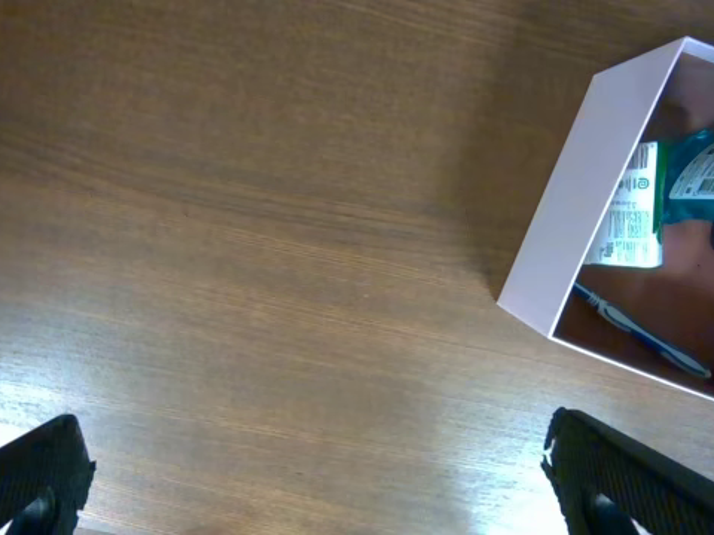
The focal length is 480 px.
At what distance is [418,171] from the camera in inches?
15.01

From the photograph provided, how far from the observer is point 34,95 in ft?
1.168

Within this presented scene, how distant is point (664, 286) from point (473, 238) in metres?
0.161

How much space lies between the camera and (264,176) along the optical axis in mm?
375

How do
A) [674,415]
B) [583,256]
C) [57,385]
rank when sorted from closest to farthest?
[583,256] < [57,385] < [674,415]

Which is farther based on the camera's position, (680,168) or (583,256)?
(680,168)

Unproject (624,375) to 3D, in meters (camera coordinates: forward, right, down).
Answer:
(0.416, 0.222, 0.090)

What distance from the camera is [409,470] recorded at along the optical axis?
419 mm

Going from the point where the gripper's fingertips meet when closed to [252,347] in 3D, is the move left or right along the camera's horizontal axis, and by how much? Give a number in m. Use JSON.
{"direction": "left", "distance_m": 0.080}

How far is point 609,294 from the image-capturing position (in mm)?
404

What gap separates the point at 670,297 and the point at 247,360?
349mm

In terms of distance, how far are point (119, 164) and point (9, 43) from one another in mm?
121

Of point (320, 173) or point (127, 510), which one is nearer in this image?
point (320, 173)

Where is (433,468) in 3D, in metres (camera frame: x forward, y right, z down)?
(0.420, 0.065, 0.174)

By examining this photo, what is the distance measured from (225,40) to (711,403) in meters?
0.495

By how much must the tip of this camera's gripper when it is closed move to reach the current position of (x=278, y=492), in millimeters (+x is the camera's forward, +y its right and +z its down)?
(321, -61, 163)

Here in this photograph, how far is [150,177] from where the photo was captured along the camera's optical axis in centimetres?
37.0

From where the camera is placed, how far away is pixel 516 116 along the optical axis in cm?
37.9

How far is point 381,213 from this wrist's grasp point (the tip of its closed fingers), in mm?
301

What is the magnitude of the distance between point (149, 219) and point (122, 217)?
22 mm

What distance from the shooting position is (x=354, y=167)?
1.240ft

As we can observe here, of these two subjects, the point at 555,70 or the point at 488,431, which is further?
the point at 488,431

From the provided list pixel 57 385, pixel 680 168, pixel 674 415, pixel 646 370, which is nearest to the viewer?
pixel 646 370

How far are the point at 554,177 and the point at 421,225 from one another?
4.19 inches

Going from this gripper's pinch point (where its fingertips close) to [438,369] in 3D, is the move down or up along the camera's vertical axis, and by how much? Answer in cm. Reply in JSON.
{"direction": "down", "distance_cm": 5.1}

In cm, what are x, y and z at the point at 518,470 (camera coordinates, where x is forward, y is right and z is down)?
(42.4, 13.9, 17.5)

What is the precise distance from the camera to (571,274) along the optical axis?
0.304 metres
